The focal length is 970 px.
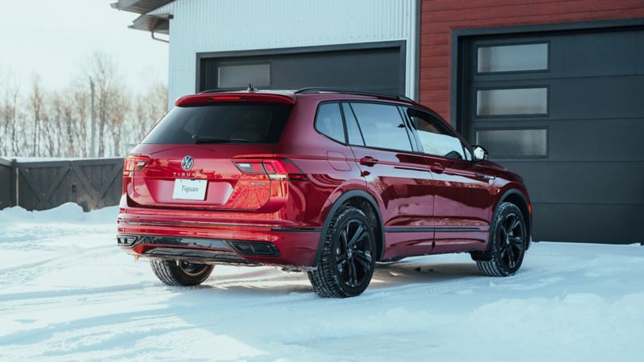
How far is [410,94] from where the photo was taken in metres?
14.2

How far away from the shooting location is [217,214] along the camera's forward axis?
674 centimetres

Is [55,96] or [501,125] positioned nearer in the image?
[501,125]

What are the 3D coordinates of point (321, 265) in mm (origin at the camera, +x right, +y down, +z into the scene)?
(-3, 613, 6977)

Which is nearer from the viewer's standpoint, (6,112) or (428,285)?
(428,285)

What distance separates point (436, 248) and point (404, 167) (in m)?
0.93

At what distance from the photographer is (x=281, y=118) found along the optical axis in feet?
22.6

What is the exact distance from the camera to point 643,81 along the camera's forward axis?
12.9 m

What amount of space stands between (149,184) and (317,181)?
1.25 m

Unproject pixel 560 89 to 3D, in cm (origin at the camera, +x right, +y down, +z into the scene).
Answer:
(331, -127, 1339)

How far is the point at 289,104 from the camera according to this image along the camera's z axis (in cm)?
700

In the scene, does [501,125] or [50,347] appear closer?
[50,347]

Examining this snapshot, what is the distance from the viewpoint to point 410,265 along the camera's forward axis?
10.3 metres

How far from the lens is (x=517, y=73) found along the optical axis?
44.8 ft

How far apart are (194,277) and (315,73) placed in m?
7.44

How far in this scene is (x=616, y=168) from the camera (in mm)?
13047

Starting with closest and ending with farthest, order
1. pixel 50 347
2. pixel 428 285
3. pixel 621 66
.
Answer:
pixel 50 347 → pixel 428 285 → pixel 621 66

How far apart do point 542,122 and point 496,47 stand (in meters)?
1.30

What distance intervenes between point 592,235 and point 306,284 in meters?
6.30

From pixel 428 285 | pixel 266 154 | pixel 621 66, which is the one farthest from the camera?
pixel 621 66

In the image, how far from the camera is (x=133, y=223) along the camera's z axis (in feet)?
23.2

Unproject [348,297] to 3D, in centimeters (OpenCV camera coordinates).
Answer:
(20, 86, 716)

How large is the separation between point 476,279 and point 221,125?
123 inches
